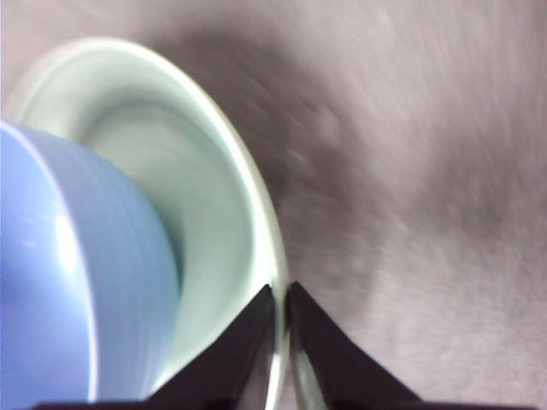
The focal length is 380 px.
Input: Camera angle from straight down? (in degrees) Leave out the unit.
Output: 26
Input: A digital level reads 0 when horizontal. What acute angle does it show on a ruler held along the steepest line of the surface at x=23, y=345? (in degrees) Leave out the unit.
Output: 65
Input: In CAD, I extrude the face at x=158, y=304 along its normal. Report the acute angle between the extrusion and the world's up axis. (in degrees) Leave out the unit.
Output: 80
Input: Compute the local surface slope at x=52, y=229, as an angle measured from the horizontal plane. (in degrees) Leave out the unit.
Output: 38
